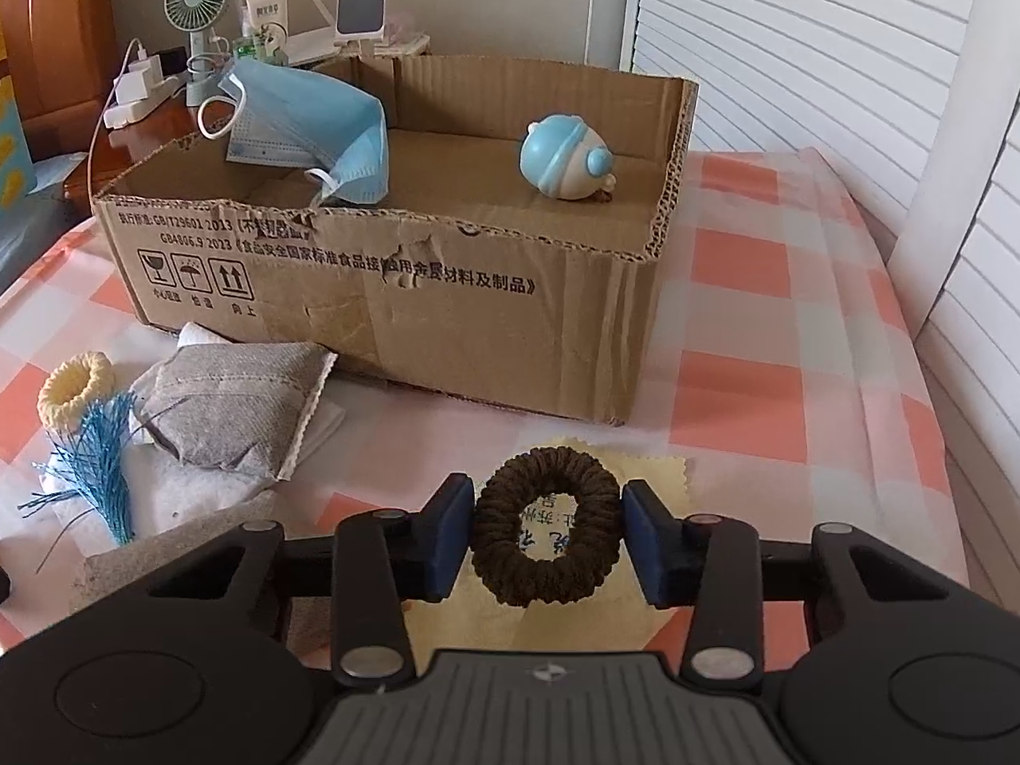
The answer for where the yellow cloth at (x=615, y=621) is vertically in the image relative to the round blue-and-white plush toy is down.
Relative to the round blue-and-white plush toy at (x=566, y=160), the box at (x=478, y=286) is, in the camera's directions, 0.032 meters left, 0.081 meters down and 0.115 meters back.
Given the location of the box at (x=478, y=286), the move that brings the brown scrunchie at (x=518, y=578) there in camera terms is 0.017 meters left, 0.068 meters up and 0.077 meters forward.
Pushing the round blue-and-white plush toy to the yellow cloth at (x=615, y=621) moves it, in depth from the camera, closer
